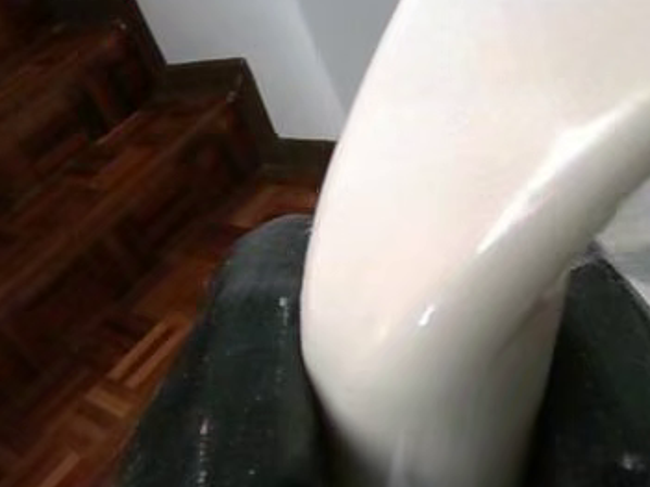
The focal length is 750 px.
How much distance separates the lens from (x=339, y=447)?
0.204ft

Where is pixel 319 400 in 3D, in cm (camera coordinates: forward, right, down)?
(6.2, 0.0, 1.3)

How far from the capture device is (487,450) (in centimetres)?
6.2

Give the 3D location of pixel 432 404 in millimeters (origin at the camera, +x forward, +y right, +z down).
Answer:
(59, 8, 13)

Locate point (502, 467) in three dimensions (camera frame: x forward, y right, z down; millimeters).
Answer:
(64, 15, 19)

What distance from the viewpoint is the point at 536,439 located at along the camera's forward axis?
6.4cm

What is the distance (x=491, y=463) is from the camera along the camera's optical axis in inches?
2.50

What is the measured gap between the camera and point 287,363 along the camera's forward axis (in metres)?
0.062

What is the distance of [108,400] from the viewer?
3.448 feet

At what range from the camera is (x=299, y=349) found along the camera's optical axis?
0.210 feet

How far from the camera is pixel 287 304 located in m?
0.067

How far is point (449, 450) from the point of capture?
0.061 meters
